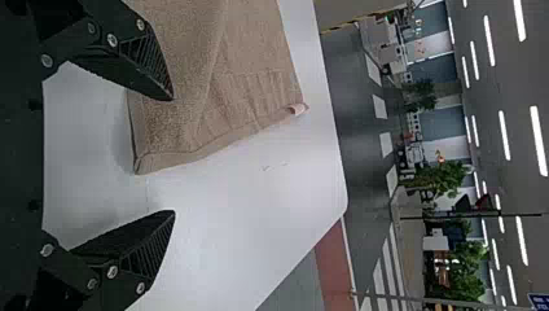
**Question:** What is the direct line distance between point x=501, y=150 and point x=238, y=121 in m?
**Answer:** That's roughly 9.35 m.

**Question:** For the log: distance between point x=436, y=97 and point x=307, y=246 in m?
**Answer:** Roughly 14.65 m.

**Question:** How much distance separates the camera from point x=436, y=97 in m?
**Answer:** Approximately 12.86 m.

